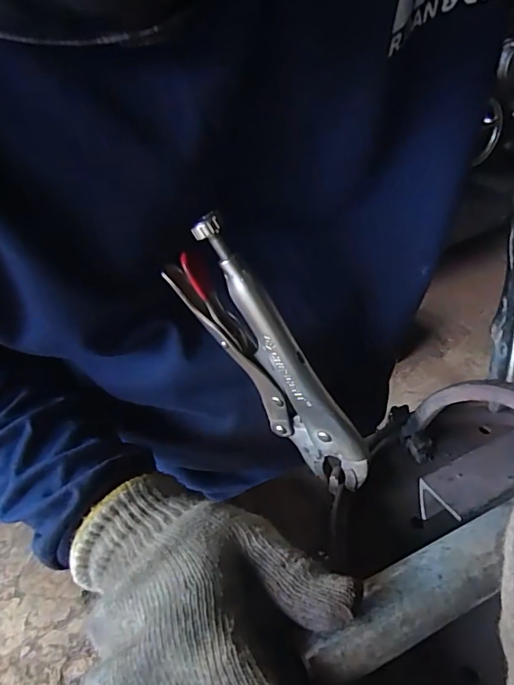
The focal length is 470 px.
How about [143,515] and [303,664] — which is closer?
[303,664]

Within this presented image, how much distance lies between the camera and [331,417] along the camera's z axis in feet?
0.838

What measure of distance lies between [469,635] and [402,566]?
0.190 ft

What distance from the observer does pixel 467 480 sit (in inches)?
7.99

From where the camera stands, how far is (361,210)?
0.816 feet

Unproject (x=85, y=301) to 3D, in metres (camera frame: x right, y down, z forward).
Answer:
(-0.081, -0.019, 0.221)

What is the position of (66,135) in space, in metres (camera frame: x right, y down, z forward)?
(-0.072, -0.078, 0.177)

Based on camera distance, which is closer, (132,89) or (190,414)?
(132,89)

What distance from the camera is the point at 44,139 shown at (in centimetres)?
17.5

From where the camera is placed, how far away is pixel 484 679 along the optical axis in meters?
0.227

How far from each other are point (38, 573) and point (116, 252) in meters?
1.202

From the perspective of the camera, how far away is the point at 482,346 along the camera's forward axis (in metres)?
1.633

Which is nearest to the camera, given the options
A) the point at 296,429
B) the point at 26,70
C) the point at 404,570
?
the point at 26,70

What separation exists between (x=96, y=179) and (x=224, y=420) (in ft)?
0.551

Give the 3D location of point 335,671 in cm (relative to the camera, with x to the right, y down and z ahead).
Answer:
(3.3, 13.8, 19.6)

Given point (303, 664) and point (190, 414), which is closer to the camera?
point (303, 664)

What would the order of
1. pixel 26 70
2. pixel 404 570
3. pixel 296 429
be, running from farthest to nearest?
pixel 296 429
pixel 404 570
pixel 26 70

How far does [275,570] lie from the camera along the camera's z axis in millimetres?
215

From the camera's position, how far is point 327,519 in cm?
28.7

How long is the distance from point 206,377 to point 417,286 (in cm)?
13.7

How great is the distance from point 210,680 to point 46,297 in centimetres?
17.4

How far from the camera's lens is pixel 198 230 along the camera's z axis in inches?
8.34

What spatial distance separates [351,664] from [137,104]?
0.796ft
